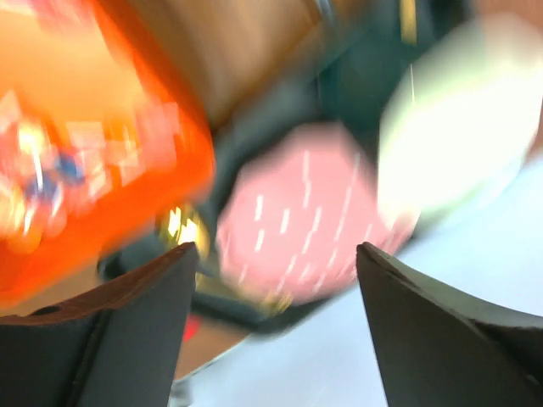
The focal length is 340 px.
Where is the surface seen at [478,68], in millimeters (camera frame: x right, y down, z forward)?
(156, -109, 256)

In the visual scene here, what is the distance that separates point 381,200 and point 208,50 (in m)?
0.200

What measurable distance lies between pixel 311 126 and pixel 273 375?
0.351m

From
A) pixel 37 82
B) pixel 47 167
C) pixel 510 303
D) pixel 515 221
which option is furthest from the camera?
pixel 515 221

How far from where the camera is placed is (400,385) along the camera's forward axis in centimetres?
9.6

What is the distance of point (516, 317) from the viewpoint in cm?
7.2

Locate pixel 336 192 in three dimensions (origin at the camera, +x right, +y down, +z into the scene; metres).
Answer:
(0.051, -0.015, 0.296)

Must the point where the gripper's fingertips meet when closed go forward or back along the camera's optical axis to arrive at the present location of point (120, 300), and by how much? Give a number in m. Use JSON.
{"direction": "back", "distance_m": 0.066}

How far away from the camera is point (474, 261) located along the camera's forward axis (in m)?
0.386

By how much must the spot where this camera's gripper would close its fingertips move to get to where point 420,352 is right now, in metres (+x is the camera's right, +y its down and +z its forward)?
(0.037, 0.018, -0.066)

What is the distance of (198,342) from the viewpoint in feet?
1.366

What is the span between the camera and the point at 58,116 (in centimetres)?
20.2

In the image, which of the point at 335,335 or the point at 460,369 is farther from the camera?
the point at 335,335

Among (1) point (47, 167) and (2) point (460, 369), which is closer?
(2) point (460, 369)

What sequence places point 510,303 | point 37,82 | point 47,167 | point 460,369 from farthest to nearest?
1. point 510,303
2. point 47,167
3. point 37,82
4. point 460,369

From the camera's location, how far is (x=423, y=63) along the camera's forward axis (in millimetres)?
234

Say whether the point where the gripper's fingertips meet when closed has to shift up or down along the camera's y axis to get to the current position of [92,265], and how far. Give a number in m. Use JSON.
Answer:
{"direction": "down", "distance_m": 0.032}

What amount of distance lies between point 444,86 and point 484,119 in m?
0.065

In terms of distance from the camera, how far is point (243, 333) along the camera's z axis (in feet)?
1.279

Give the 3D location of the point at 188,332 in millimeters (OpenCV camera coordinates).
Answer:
(-104, 144, 385)

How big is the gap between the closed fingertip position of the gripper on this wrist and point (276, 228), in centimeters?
15.8

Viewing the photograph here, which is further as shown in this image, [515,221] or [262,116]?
[515,221]

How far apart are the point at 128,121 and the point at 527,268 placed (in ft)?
1.348

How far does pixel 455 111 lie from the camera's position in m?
0.273

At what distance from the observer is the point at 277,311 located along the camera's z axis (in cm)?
40.9

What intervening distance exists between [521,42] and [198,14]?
0.250 meters

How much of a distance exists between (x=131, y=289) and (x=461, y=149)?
12.02 inches
